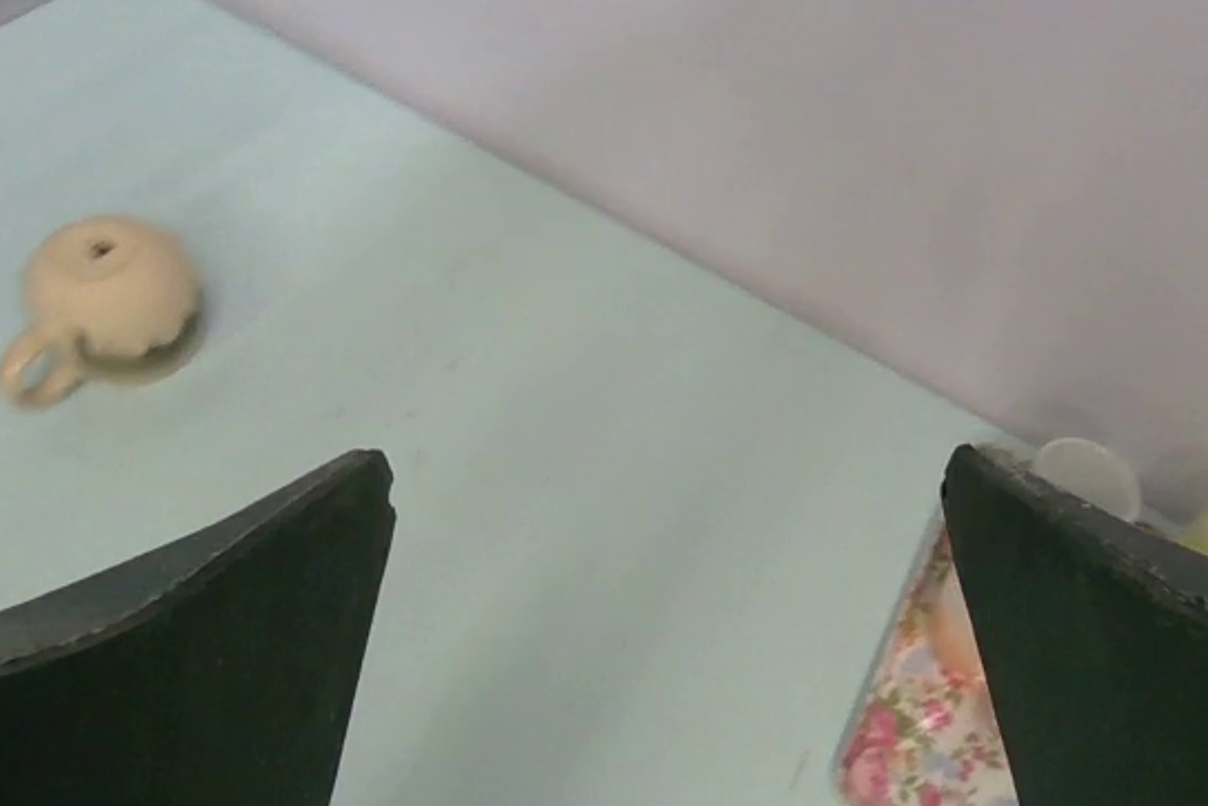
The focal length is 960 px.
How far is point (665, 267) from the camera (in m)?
0.763
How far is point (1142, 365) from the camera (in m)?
0.635
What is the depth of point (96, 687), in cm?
7.4
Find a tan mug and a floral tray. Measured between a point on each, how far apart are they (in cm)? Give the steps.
Tan mug: at (112, 276), depth: about 56.8 cm
Floral tray: at (922, 776), depth: about 55.8 cm
Gap in the image plane: about 56.5 cm
Depth gap = 56.8 - 55.8 = 1.0 cm
Distance = sqrt(gap in the image plane^2 + depth gap^2) = sqrt(56.5^2 + 1.0^2) = 56.5 cm
